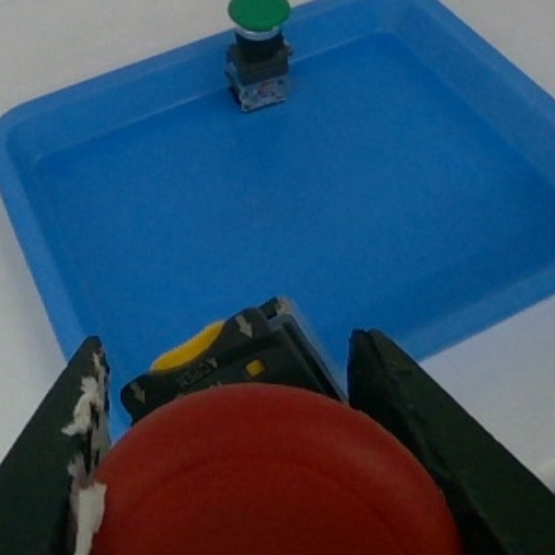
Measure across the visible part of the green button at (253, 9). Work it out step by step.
Physical span ≈ 3.8 cm
Opposite edges: (229, 9), (290, 9)
Apparent span = 290 − 229 = 61 px
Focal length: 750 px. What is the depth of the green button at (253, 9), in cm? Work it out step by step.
Depth = focal length × physical span ÷ apparent span = 750 × 3.8 ÷ 61 = 46.7 cm
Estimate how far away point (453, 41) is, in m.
0.506
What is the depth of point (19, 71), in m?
0.563
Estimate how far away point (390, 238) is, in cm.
43.7
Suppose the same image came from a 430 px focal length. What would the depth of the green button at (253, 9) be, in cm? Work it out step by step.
Depth = focal length × physical span ÷ apparent span = 430 × 3.8 ÷ 61 = 26.8 cm
